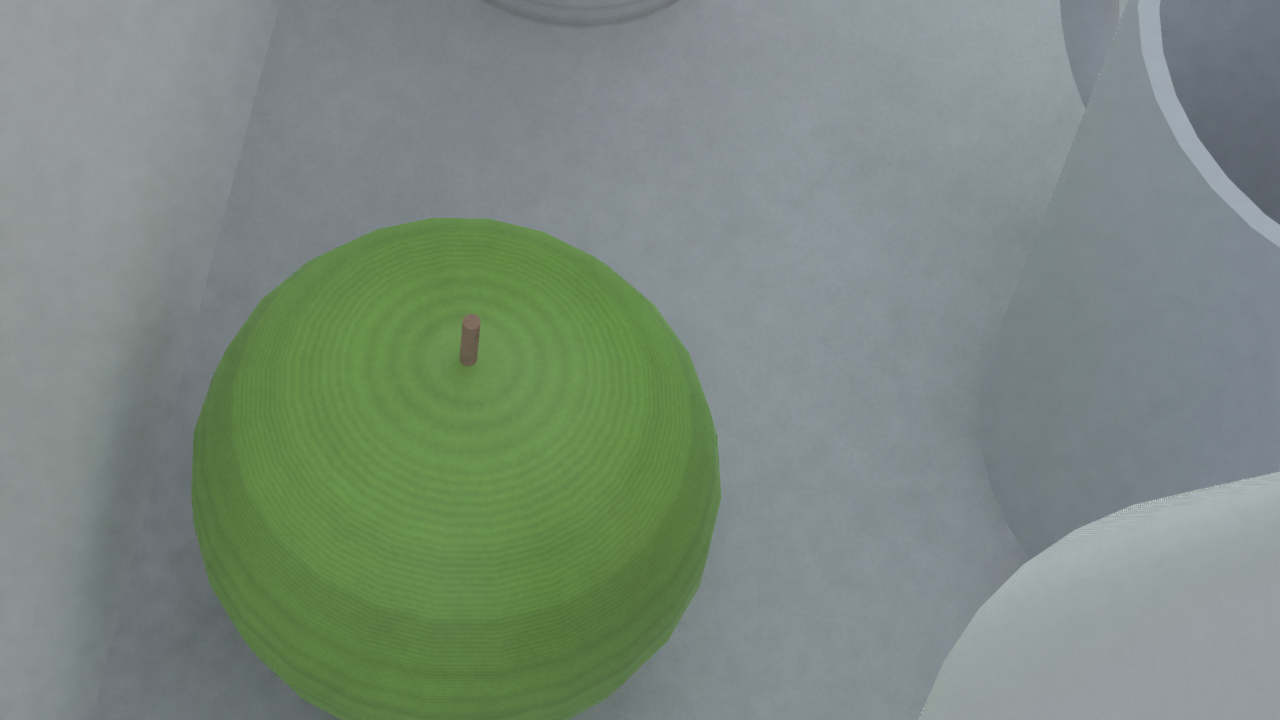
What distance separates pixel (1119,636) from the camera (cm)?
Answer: 24.9 centimetres.
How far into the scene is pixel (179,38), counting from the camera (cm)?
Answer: 43.5 centimetres.
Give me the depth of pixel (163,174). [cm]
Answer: 44.2 centimetres.
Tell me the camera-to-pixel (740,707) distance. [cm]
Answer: 47.7 centimetres.
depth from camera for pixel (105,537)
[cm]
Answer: 44.8 centimetres.
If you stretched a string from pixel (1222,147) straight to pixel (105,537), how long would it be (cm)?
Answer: 19.8 centimetres.
